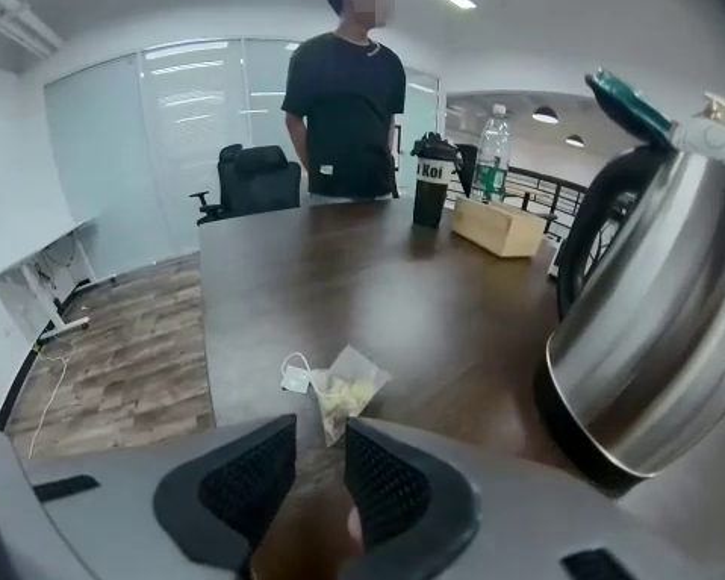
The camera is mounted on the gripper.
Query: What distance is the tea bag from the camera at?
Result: 15.0 cm
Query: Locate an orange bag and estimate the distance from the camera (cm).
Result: I don't see any orange bag in this image.
